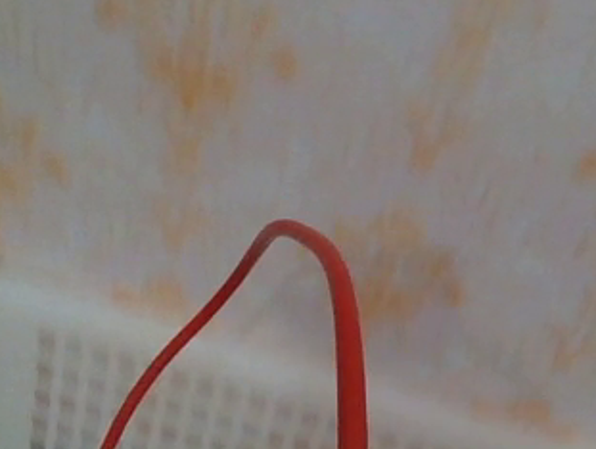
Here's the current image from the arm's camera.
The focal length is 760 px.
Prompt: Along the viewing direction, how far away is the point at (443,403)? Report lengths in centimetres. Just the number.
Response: 28.2

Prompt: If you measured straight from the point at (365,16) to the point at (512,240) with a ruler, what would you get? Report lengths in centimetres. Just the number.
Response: 8.3

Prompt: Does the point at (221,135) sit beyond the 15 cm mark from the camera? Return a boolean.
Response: True

